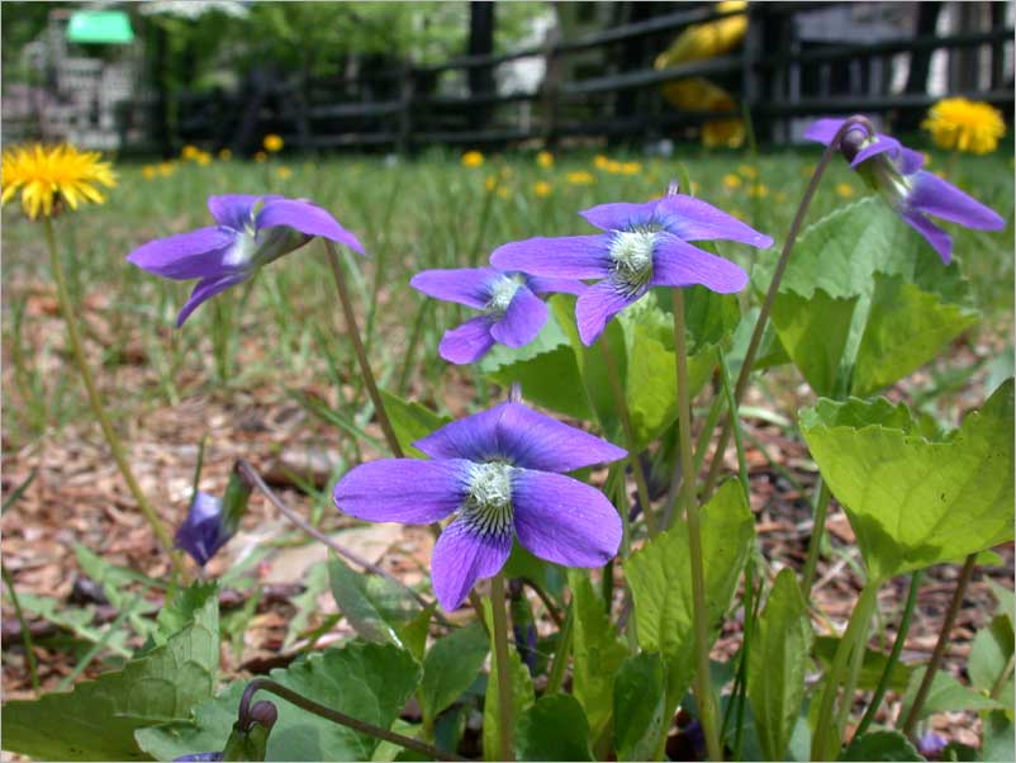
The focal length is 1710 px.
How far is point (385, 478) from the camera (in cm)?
17.1
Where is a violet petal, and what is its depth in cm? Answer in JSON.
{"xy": [403, 491], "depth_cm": 17.2}
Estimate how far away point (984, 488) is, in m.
0.184
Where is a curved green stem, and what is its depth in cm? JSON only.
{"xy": [693, 532], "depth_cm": 18.2}
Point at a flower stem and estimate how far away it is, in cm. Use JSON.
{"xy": [770, 294], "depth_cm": 20.3}
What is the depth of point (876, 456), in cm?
18.3
